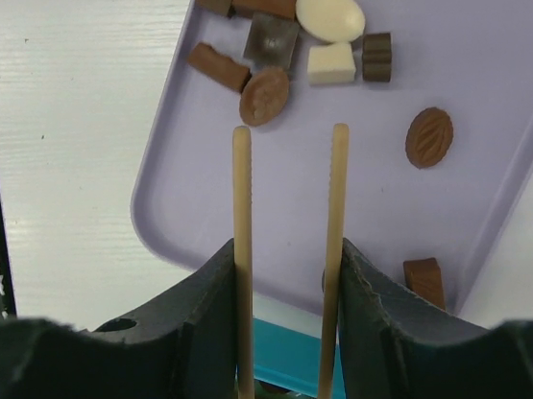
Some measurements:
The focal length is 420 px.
Q1. Which sits closer to the camera, the thin wooden stick @ <242, 149> or the lavender tray @ <494, 27>, in this frame?
A1. thin wooden stick

Q2. Please work out how wide the round mid-brown chocolate @ <428, 140> is. Report lengths in cm.
A2. 2.5

Q3. Estimate depth: the round mid-brown chocolate @ <428, 140>. Report lengths in cm.
A3. 23.8

